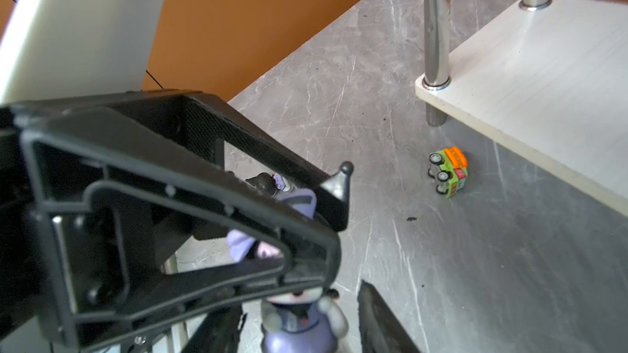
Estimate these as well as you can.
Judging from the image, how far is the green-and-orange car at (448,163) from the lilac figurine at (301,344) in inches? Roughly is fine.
11 inches

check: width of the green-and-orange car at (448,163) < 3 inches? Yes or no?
Yes

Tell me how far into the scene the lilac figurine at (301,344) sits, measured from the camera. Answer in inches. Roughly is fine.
3 inches

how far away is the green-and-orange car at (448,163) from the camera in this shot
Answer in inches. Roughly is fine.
11 inches

